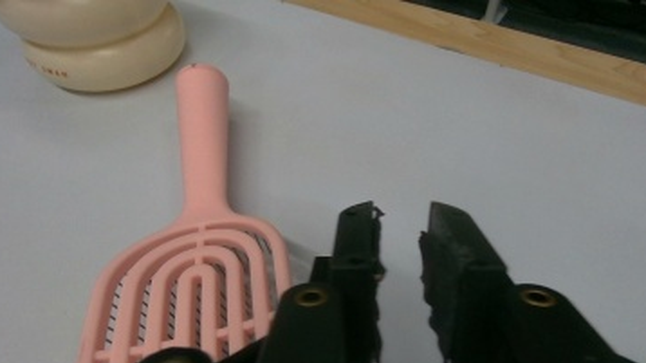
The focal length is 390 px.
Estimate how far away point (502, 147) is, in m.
0.24
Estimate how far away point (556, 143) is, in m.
0.25
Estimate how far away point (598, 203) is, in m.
0.22
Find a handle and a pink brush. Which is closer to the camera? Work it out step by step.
Handle: pixel (201, 82), depth ≈ 21.9 cm
Pink brush: pixel (188, 291), depth ≈ 14.9 cm
Compare the depths: 14.9 < 21.9
Closer to the camera: pink brush
